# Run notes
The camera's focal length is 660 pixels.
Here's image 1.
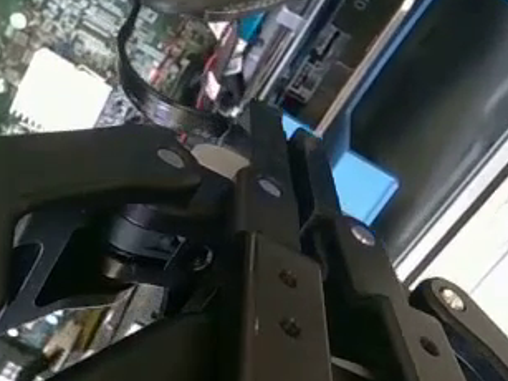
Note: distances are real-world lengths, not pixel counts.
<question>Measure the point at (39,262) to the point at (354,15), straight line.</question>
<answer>The direct distance between the point at (39,262) and the point at (354,15) works out to 13 cm.</answer>
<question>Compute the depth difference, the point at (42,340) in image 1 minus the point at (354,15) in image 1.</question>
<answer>The point at (42,340) in image 1 is more remote from the camera than the point at (354,15) in image 1 by 24 cm.</answer>
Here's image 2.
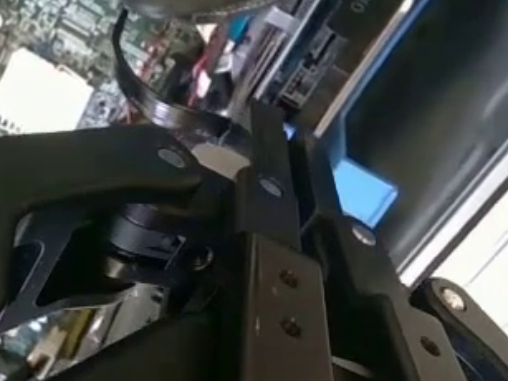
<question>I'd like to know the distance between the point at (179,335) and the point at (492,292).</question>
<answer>The direct distance between the point at (179,335) and the point at (492,292) works out to 36 cm.</answer>
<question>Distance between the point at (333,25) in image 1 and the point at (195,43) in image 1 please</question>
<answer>Going straight from the point at (333,25) in image 1 to the point at (195,43) in image 1 covers 15 cm.</answer>
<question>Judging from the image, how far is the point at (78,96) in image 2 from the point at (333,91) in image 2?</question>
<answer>Between the point at (78,96) in image 2 and the point at (333,91) in image 2, the distance is 19 cm.</answer>
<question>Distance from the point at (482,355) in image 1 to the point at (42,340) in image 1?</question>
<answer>The actual distance between the point at (42,340) in image 1 and the point at (482,355) in image 1 is close to 38 cm.</answer>
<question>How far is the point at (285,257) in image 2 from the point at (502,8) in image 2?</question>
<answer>The distance separating the point at (285,257) in image 2 and the point at (502,8) in image 2 is roughly 19 cm.</answer>
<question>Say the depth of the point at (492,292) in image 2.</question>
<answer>The depth at the point at (492,292) in image 2 is 41 cm.</answer>
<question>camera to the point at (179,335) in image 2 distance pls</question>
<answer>Looking through the camera, the point at (179,335) in image 2 is about 9 cm away.</answer>
